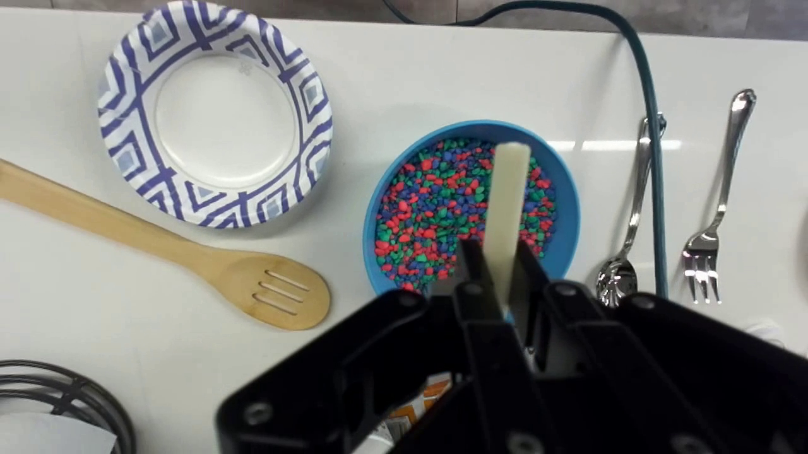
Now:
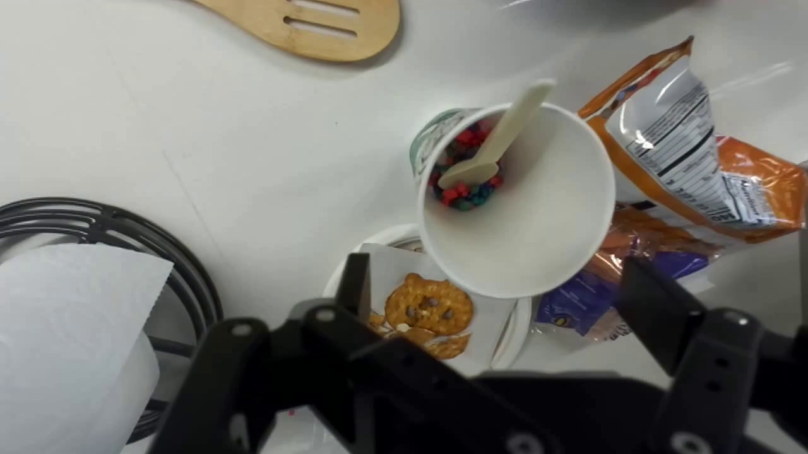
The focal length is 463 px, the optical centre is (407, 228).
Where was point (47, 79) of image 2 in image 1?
[74, 291]
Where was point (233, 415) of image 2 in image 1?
on the gripper
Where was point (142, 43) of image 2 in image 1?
[152, 285]
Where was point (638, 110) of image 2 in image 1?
hidden
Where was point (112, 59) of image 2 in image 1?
[126, 289]
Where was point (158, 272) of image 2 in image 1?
[104, 448]
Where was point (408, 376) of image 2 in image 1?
on the gripper
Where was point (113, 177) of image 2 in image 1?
[91, 357]
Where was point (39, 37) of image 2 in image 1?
[82, 266]
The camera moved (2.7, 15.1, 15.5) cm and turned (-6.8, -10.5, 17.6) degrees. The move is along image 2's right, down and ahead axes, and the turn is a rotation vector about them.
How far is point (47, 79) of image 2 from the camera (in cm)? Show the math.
In image 1: (74, 291)
Lens distortion: small
Without the rotation = (74, 291) rotated by (6.8, 10.5, -17.6) degrees = (214, 307)
Disparity in y = 307 − 79 = 228 px
Pixels from centre = 307 − 228 = 79 px
Depth = (focal length × move down − pixels from centre × move ahead) / disparity = (463 × 15.1 − 79 × 15.5) / 228 = (6991.3 − 1224.5) / 228 = 5766.8 / 228 = 25.3 cm
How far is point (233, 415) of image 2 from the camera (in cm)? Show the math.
In image 1: it moves with the camera, so can't triangulate
Depth ≈ 8.2 cm
